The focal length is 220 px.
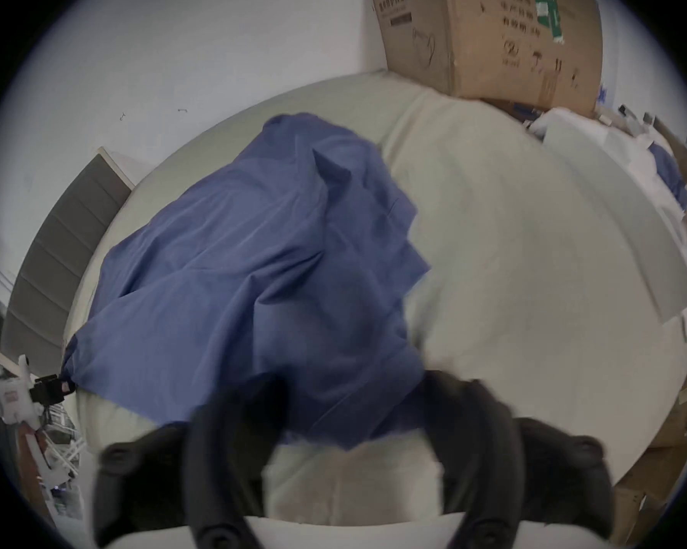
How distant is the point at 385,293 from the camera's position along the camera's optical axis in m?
0.13

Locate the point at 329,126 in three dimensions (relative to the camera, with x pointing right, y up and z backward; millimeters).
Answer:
(-21, 212, -267)

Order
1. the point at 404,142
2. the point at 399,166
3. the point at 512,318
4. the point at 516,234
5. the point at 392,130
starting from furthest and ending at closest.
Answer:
1. the point at 392,130
2. the point at 404,142
3. the point at 399,166
4. the point at 516,234
5. the point at 512,318

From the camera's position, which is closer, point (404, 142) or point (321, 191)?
point (321, 191)

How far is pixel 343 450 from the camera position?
94 mm

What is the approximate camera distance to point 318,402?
3.95 inches

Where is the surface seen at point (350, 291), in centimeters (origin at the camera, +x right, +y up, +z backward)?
(0.4, -1.0, -13.1)

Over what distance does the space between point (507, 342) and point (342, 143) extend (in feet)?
0.79

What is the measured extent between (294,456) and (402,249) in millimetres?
149

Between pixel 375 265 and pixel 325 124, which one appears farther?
pixel 325 124

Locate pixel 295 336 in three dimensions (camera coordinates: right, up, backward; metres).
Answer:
(-0.026, -0.034, -0.114)

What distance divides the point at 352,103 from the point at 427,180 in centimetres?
33.3

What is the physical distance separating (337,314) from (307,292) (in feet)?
0.08

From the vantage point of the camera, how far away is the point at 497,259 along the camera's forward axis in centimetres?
12.7

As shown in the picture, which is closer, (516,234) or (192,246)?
(516,234)

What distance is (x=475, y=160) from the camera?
0.19 metres

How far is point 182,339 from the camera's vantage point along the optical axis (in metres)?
0.15

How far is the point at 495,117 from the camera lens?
24.2 centimetres

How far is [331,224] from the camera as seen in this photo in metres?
0.16

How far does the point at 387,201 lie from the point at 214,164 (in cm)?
41.4

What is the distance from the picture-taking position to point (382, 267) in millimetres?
142

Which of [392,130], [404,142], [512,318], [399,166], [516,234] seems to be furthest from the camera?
[392,130]

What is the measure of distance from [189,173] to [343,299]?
1.807 ft
